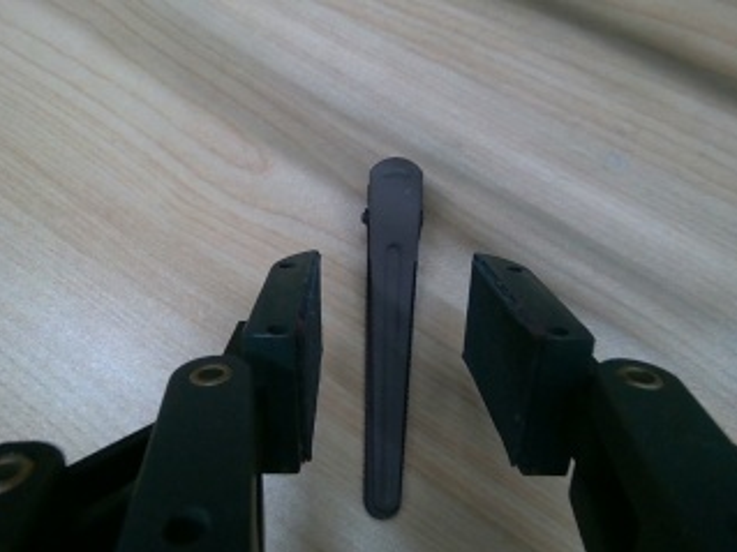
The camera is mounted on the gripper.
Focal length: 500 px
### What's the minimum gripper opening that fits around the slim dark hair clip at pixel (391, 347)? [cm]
1.0 centimetres.

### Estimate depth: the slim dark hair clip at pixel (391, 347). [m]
0.112 metres.

